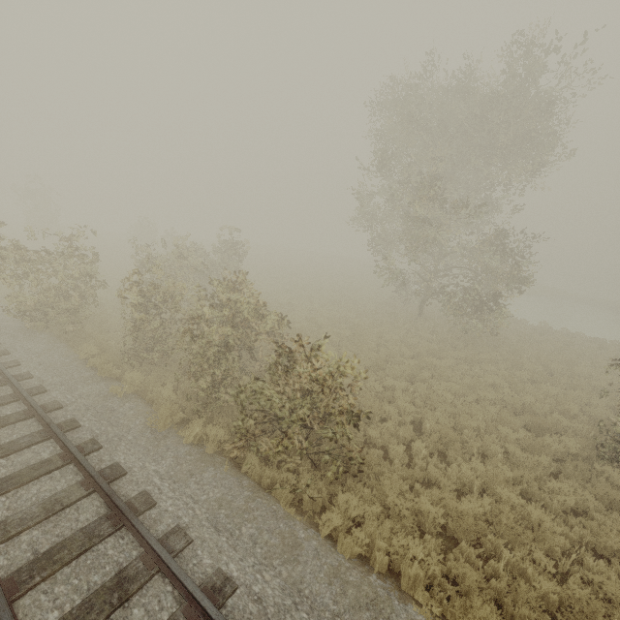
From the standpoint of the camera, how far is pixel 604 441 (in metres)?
8.92

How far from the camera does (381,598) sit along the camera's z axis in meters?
4.68

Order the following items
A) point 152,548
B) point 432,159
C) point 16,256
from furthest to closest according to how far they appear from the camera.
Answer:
point 432,159 > point 16,256 > point 152,548

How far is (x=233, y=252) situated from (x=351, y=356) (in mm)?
10456

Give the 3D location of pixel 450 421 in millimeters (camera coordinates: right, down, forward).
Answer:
(4320, 3429, 9500)

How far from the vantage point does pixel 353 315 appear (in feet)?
65.3

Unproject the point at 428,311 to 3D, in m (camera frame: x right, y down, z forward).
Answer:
(8.62, 0.11, 22.52)

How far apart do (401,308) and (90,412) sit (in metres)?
19.9

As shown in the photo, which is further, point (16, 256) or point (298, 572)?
point (16, 256)

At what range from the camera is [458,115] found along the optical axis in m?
14.4

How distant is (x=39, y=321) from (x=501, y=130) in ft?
70.5

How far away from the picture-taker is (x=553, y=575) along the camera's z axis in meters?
5.82

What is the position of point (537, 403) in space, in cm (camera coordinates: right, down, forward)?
(821, 338, 1120)

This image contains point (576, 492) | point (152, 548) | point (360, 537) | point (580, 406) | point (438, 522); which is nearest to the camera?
point (152, 548)

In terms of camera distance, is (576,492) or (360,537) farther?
(576,492)

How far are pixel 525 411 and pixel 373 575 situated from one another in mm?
9366

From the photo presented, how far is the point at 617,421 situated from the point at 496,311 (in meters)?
8.01

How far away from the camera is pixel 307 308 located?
19734 mm

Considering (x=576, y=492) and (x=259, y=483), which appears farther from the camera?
(x=576, y=492)

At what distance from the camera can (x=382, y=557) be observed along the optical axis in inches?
215

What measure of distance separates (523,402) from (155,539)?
12717 millimetres

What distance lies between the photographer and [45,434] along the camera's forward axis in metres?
6.71
